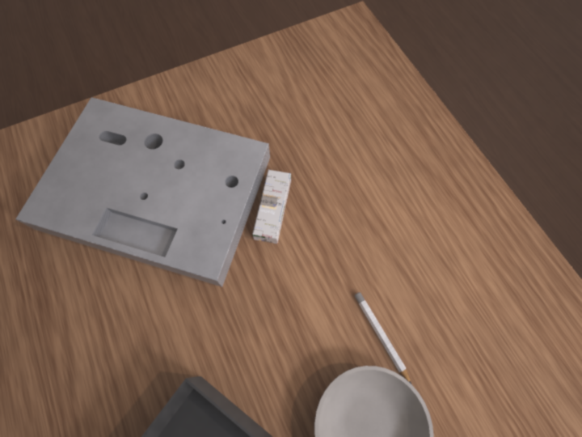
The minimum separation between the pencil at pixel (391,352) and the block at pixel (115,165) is 13.0 cm.
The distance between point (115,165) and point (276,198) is 17.4 cm.
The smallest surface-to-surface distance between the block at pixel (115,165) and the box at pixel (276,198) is 0.7 cm.
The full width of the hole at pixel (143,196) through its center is 0.8 cm.
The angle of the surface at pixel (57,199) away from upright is 90 deg.
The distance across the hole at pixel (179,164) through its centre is 1.2 cm.
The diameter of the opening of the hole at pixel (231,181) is 1.4 cm.
